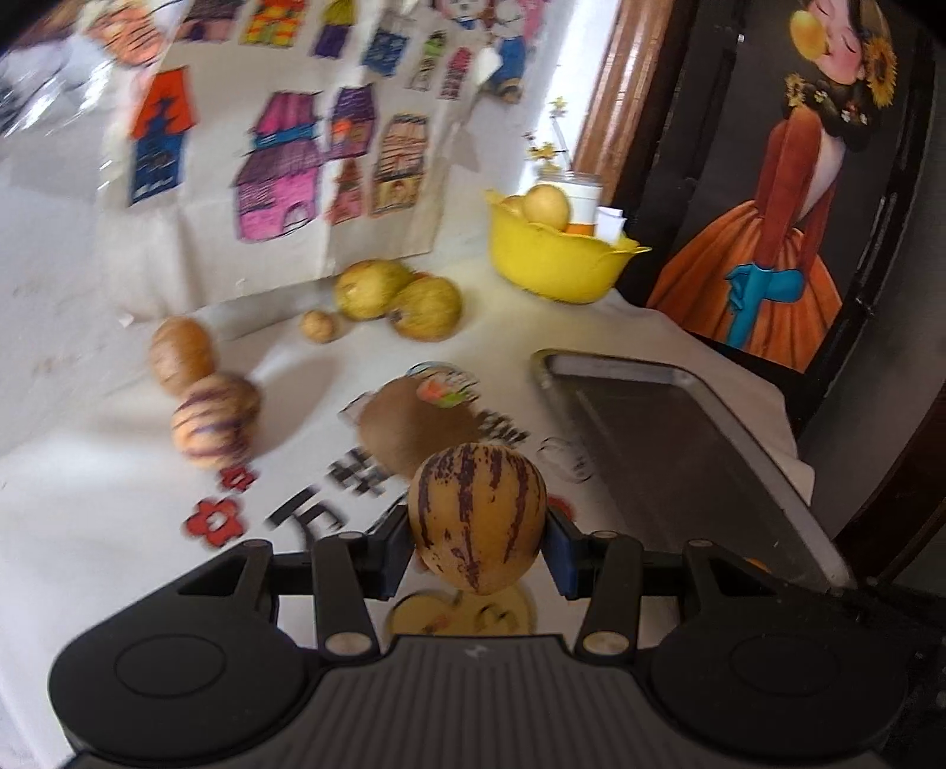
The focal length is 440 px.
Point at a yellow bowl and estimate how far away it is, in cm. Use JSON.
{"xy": [550, 262], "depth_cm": 47.2}
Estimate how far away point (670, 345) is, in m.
0.52
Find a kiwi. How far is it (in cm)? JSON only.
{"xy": [402, 428], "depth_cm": 21.1}
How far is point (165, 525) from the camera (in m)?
0.16
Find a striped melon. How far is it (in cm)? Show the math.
Position in the image: (478, 497)
Edges: (458, 588), (491, 445)
Apparent span = √((491 - 458)² + (588 - 445)²) = 147 px
True span ≈ 4.6 cm
Depth = focal length × true span / apparent span = 440 × 4.6 / 147 = 13.8 cm
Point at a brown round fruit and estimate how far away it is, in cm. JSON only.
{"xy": [182, 356], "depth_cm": 21.1}
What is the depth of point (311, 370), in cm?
29.3
